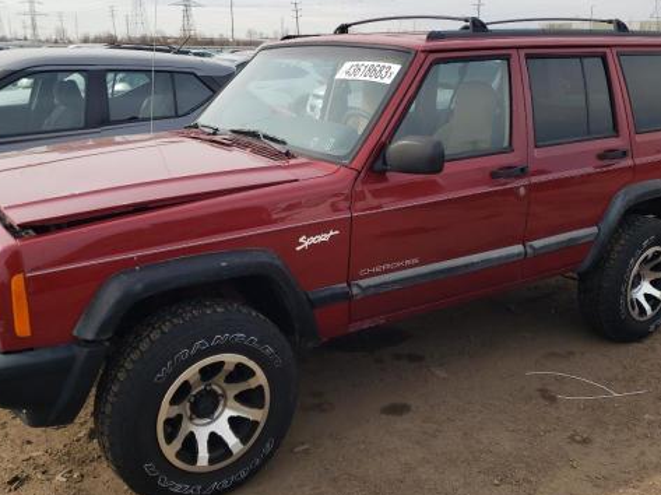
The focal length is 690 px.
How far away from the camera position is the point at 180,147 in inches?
137

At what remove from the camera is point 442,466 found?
3170mm

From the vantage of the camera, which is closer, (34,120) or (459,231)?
(459,231)

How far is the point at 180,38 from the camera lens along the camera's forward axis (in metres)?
6.11

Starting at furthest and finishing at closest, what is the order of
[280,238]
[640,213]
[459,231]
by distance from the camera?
[640,213] → [459,231] → [280,238]

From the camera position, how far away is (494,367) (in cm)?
415

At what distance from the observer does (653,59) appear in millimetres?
4366

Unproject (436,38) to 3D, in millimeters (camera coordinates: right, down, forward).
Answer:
(524, -1031, 3375)

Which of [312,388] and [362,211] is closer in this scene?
[362,211]

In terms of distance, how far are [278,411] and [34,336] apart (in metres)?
1.06

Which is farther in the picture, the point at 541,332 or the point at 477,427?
the point at 541,332

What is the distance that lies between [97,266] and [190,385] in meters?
0.63

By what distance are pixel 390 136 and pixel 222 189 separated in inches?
32.9

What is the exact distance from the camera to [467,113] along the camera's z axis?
349 cm

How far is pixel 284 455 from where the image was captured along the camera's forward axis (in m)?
3.24

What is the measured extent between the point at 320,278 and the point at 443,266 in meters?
0.74

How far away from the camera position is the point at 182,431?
2773 mm

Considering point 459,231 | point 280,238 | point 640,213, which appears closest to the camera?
point 280,238

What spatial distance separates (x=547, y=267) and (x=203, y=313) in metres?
2.16

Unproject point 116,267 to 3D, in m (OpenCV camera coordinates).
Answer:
(-0.79, 0.07, 2.53)

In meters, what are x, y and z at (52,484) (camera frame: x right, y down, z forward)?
(-1.21, 1.03, 3.00)

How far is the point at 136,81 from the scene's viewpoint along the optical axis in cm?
563

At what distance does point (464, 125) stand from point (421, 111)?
0.32m
